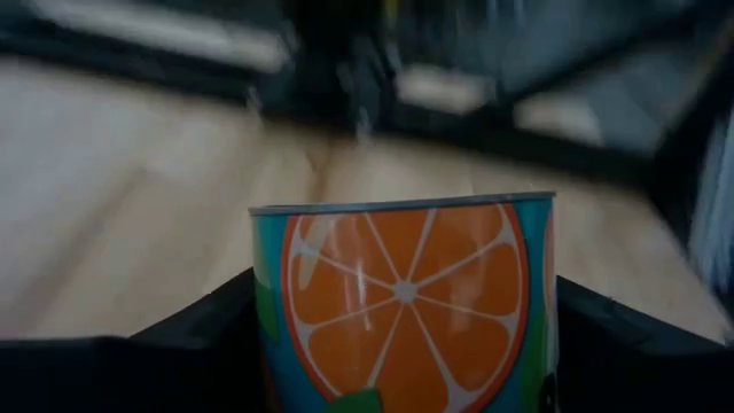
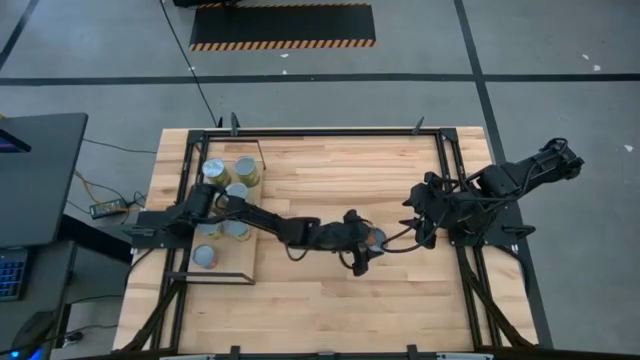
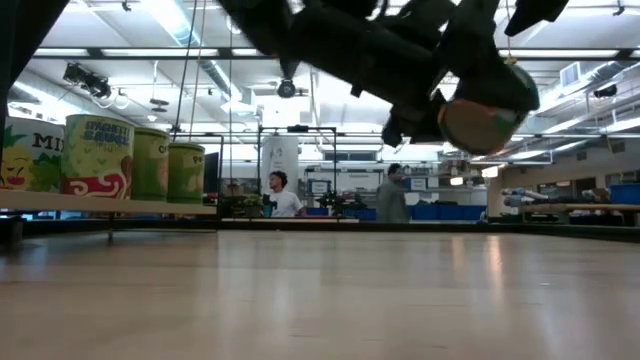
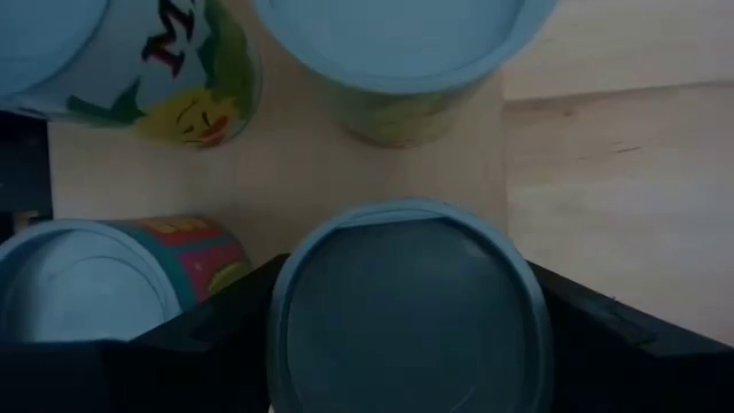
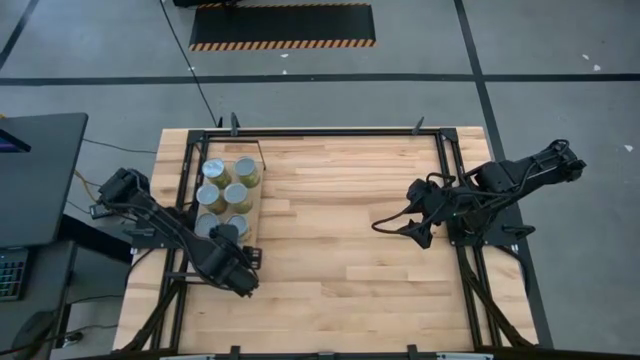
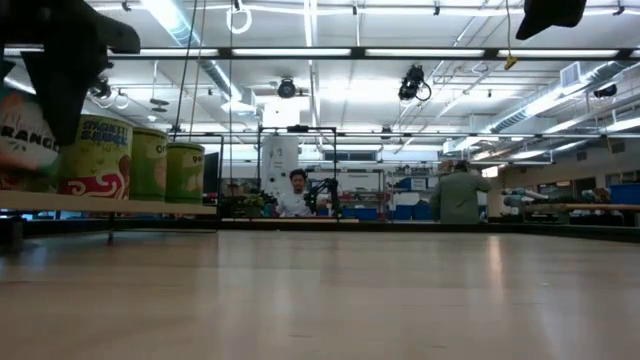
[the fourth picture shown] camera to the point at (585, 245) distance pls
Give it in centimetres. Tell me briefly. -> 20.0 cm from the camera.
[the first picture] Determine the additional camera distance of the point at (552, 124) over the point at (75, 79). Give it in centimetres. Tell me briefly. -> Something like 6.8 cm.
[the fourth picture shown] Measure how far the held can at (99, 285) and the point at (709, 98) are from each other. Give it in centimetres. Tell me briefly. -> 28.6 cm or so.
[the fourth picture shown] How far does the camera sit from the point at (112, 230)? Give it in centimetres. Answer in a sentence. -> The depth is 11.0 cm.
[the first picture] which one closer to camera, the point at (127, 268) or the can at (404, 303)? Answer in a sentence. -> The can at (404, 303) is closer.
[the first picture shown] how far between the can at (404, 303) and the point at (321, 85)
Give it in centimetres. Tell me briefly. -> Best guess: 33.2 cm.
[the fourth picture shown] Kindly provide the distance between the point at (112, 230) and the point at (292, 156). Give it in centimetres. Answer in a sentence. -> The distance is about 7.3 cm.
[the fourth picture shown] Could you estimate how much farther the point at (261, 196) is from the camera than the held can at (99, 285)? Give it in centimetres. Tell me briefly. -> Looks like 4.7 cm.
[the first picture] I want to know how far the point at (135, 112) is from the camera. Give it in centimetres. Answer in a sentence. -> The camera is 32.9 cm from the point at (135, 112).
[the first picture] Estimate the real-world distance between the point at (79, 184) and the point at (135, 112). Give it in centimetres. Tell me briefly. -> About 9.8 cm, straight-line.
